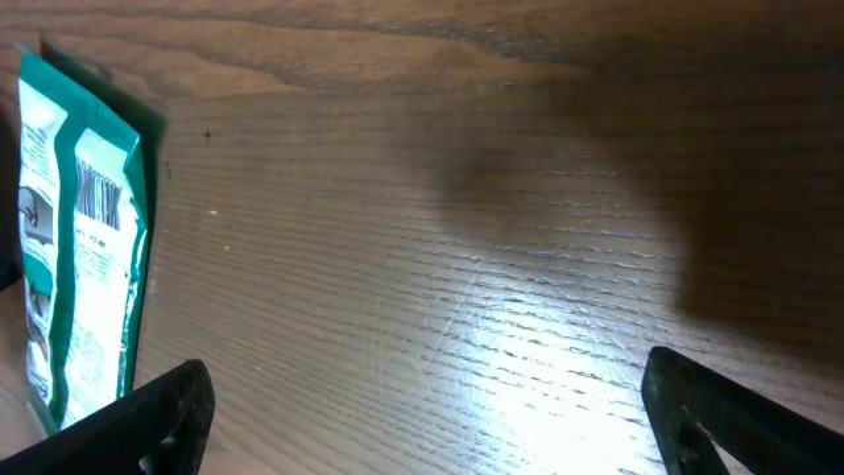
The package left of the gripper?
yes

From the camera, how far is the package in centimeters?
23.0cm

